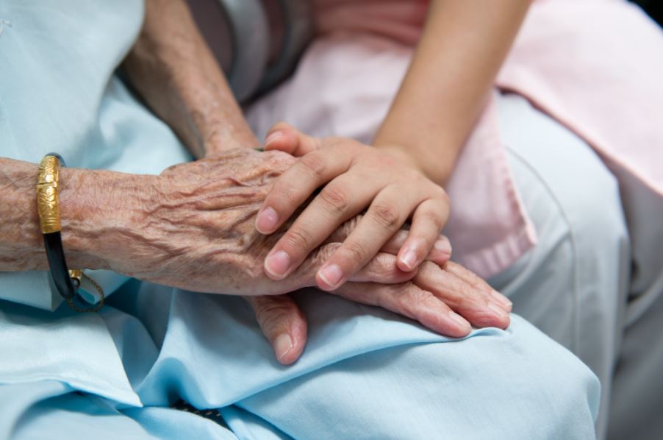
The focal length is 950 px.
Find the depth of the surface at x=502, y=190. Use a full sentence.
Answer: Looking through the camera, the surface at x=502, y=190 is about 49.7 cm away.
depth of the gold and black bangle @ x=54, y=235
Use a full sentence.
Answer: From the lens, the gold and black bangle @ x=54, y=235 is about 39.1 cm away.
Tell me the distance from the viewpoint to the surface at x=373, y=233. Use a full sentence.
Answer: Relative to the camera, the surface at x=373, y=233 sits at a depth of 41.5 cm.
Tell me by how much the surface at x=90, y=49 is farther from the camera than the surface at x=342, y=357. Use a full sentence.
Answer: The depth gap between the surface at x=342, y=357 and the farther surface at x=90, y=49 is 6.9 cm.
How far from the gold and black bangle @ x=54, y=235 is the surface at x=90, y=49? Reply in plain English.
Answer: Straight-line distance, the surface at x=90, y=49 to the gold and black bangle @ x=54, y=235: 12.1 cm.
